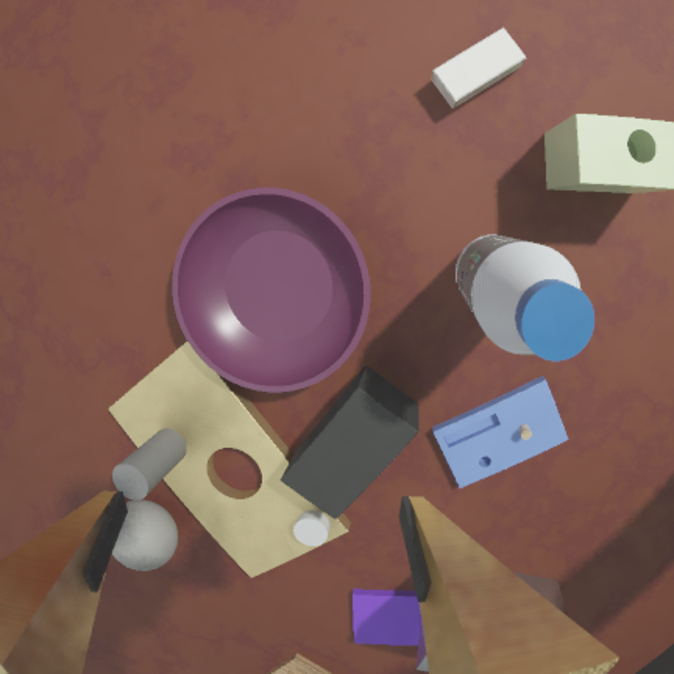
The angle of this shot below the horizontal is 74 deg.
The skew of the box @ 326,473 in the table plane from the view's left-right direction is 54 deg.
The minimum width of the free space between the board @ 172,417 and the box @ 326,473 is 0.4 cm.
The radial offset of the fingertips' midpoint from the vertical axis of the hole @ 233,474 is 16.0 cm.
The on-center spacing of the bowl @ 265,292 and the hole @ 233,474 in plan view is 15.8 cm.
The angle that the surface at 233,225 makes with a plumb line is 50 deg.
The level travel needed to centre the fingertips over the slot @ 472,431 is 11.5 cm.
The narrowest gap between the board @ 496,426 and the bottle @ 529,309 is 5.9 cm.
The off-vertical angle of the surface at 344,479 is 90 deg.
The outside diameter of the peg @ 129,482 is 3.1 cm.
